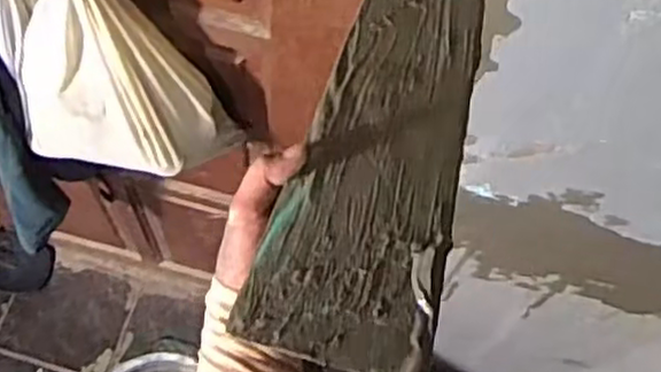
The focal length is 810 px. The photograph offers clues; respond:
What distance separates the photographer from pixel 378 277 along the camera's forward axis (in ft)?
1.554

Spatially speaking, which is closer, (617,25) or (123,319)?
(617,25)

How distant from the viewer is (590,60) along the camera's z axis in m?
0.790

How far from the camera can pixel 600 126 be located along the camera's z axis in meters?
0.903

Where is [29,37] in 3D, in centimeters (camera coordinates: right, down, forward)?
(-34.2, -16.8, 90.5)

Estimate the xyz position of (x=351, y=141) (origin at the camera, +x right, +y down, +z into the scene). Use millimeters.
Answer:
(13, -28, 519)

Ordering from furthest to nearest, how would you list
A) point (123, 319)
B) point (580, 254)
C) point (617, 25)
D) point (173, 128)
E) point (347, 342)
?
point (123, 319) > point (580, 254) > point (173, 128) > point (617, 25) > point (347, 342)

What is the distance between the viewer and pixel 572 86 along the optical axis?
2.767 feet

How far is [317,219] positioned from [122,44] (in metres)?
0.461

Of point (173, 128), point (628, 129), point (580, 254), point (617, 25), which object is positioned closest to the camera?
point (617, 25)

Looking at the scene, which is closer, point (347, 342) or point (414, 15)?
point (347, 342)

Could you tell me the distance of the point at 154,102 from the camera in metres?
0.950

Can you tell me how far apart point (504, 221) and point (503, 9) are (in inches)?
23.60

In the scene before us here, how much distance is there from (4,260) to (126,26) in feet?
4.797

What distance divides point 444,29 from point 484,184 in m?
0.570

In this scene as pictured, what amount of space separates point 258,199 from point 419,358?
13.7cm

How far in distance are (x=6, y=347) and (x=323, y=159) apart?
1.756 meters

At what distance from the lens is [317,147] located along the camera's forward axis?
0.516 m

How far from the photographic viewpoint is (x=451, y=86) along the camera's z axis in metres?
0.539

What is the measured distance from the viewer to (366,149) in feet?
1.695

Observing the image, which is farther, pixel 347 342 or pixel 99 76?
pixel 99 76

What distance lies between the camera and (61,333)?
205.1 cm

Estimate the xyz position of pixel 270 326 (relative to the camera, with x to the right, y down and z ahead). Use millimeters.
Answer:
(-34, 79, 459)
